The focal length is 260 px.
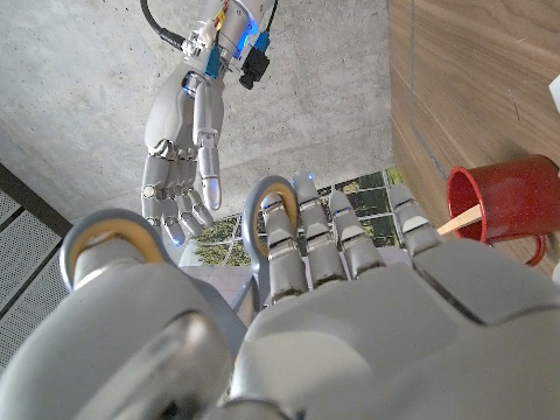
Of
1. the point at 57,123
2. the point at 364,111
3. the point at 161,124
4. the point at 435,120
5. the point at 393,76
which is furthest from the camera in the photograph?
the point at 57,123

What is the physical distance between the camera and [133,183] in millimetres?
1157

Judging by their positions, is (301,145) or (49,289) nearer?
(301,145)

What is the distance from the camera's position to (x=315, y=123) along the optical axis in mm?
930

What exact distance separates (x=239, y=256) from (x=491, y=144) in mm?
777

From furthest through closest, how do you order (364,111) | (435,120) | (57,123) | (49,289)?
(49,289), (57,123), (364,111), (435,120)

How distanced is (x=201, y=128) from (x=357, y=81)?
28.64 inches

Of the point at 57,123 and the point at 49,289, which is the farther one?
the point at 49,289

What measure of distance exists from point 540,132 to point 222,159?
94.2 cm

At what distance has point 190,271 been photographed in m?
0.920

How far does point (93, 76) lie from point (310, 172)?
79.2 centimetres

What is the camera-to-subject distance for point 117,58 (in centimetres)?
85.2

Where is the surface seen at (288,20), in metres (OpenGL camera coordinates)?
(0.028, 0.497, -0.754)

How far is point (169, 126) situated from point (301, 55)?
649 millimetres

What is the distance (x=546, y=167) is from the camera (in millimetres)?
247

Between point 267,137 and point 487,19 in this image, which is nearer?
point 487,19

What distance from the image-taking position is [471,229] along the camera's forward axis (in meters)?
0.306

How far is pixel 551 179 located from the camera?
0.793ft

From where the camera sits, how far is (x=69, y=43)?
839 millimetres

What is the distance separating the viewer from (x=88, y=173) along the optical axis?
1137mm

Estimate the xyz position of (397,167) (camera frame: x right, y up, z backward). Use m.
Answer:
(0.439, 0.145, -0.946)

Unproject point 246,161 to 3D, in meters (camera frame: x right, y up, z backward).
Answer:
(-0.129, 0.176, -1.046)

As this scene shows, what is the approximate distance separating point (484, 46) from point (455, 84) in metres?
0.093
